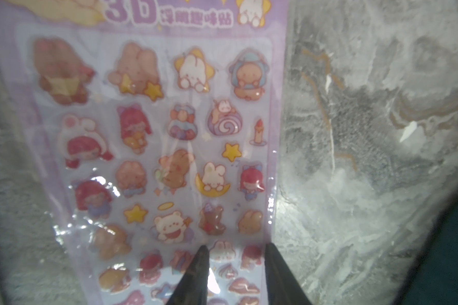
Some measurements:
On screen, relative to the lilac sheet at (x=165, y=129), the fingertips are lower.
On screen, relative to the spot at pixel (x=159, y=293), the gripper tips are higher.
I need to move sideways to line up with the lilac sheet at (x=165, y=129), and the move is 3.1 cm left.
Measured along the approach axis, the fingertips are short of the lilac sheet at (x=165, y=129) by 0.9 cm.
